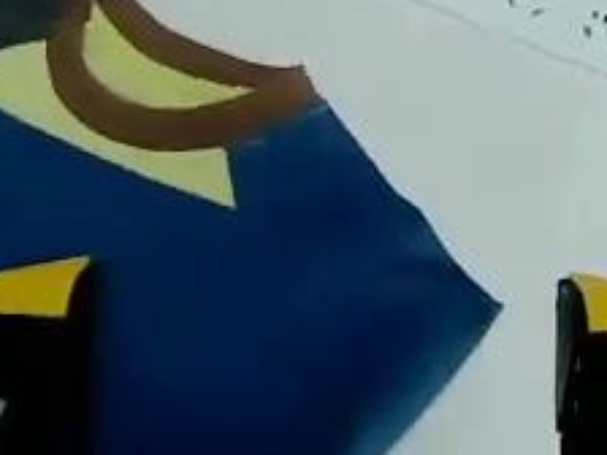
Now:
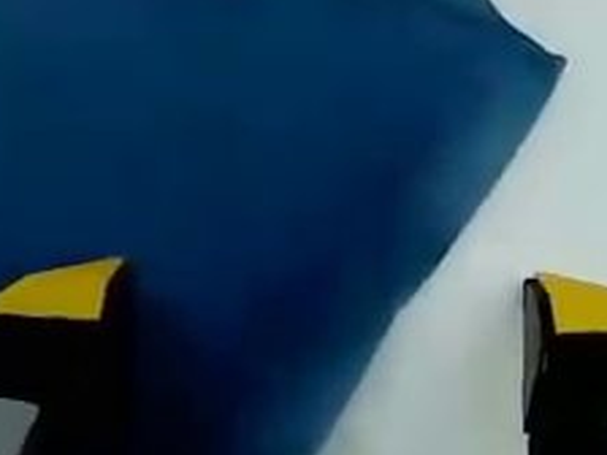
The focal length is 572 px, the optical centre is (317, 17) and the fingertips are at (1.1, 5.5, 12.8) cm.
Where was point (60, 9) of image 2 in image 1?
[67, 197]
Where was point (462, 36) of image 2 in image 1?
[414, 285]
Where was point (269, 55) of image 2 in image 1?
[250, 281]
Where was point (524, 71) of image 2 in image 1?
[464, 318]
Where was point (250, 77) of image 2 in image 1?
[232, 298]
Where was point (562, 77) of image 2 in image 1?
[496, 321]
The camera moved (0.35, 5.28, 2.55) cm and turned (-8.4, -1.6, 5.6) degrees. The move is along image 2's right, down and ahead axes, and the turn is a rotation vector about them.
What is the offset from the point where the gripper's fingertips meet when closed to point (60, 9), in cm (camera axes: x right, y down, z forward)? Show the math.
Match in image 1: (67, 197)
Lens distortion: too large to triangulate
Estimated depth: about 18.6 cm
Right of the camera: about -9.0 cm
Down from the camera: about -0.3 cm
From the fingertips = (right, down, depth) - fingertips = (-9.0, -0.3, 18.6) - (1.1, 5.5, 12.8) = (-10.1, -5.8, 5.8) cm
Would closing now pinch that exact spot? no
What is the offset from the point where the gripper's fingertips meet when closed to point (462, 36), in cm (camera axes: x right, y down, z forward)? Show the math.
Match in image 1: (414, 285)
Lens distortion: too large to triangulate
Estimated depth: about 16.0 cm
Right of the camera = (x - centre x) * depth / focal length = (462 - 317) * 16.0 / 572 = 4.1 cm
Down from the camera = (y - centre y) * depth / focal length = (36 - 17) * 16.0 / 572 = 0.5 cm
From the fingertips = (right, down, depth) - fingertips = (4.1, 0.5, 16.0) - (1.1, 5.5, 12.8) = (3.0, -5.0, 3.2) cm
Would closing now pinch that exact spot? no
